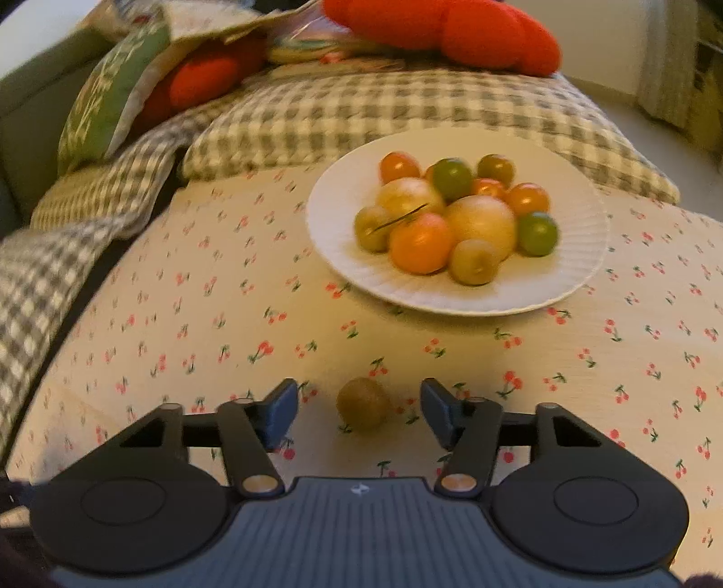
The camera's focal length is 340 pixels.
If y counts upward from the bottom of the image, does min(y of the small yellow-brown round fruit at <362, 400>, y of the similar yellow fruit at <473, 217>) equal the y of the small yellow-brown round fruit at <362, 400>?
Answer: yes
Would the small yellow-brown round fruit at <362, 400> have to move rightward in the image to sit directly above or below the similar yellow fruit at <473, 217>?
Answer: yes
